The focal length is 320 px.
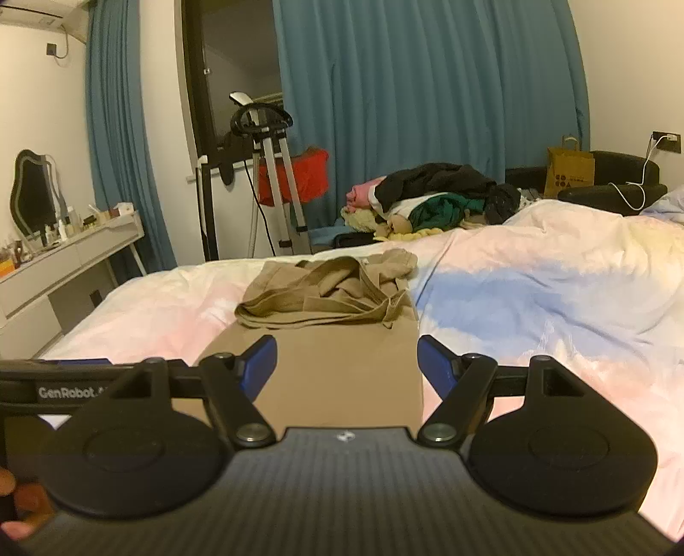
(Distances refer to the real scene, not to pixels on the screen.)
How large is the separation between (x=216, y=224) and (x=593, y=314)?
6.153ft

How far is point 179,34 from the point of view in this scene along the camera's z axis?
1.428 metres

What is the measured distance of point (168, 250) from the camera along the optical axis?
6.221ft

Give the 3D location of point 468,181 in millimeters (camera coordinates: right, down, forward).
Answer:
(486, -338, 1177)

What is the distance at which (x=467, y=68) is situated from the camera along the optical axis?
4.463ft

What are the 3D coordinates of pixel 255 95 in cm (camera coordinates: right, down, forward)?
(-56.0, -104.1, 167.9)

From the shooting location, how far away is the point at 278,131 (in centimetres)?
119.4

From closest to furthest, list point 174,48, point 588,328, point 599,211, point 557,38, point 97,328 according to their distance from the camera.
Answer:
point 588,328 < point 97,328 < point 599,211 < point 557,38 < point 174,48

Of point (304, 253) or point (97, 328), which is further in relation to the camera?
point (304, 253)

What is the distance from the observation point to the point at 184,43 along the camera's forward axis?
4.987ft

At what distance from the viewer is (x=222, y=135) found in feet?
5.821

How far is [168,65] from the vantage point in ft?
4.833

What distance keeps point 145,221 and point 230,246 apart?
0.619m

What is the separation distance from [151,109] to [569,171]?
8.053ft

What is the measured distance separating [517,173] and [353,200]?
93.0 cm

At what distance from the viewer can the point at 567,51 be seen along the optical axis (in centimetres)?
122.0

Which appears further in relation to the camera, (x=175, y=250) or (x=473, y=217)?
(x=175, y=250)

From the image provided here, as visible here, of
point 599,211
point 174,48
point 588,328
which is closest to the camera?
point 588,328

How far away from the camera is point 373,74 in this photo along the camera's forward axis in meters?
1.412

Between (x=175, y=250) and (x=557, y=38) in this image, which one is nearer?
(x=557, y=38)

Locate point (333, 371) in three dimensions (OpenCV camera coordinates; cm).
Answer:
(-1.4, 10.8, 31.5)

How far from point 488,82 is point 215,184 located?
5.405 ft

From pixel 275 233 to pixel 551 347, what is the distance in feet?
4.919
